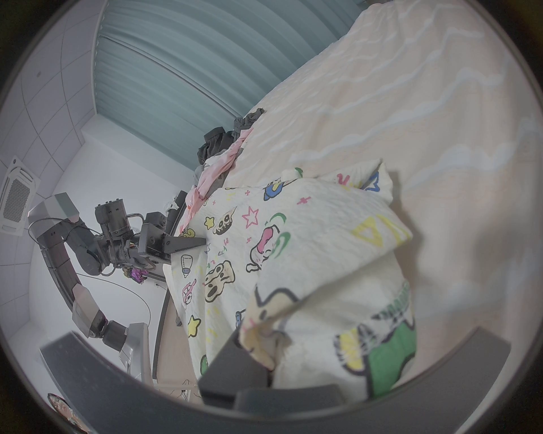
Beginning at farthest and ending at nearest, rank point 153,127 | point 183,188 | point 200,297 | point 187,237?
point 183,188 → point 153,127 → point 187,237 → point 200,297

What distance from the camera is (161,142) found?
1.961m

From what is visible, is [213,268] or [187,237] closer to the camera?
[213,268]

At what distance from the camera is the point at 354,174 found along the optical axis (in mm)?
113

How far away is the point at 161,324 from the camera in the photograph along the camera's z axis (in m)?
1.811

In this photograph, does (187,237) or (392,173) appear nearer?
(392,173)

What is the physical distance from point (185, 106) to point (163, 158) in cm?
125.7

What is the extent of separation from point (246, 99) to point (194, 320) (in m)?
1.739

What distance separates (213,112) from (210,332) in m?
1.966

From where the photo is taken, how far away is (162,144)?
2000mm

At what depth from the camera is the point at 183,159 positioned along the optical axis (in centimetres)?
231.3

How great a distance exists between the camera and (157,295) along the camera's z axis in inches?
77.84

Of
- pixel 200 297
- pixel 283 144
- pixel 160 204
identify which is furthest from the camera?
pixel 160 204

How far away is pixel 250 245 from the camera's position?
0.166 meters

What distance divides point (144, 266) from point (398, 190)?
0.363 metres

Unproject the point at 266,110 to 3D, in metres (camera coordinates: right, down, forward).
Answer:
(-0.020, -0.489, 0.578)

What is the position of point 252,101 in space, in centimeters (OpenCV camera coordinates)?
(-19.0, -118.9, 125.2)

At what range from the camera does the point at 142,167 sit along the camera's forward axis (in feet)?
6.345

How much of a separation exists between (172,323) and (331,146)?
102.35 inches

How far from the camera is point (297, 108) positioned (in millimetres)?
296

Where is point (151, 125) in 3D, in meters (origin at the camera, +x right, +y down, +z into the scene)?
(-1.843, -1.419, 1.613)

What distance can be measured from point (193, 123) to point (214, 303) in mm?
2194

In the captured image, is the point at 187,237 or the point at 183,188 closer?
the point at 187,237
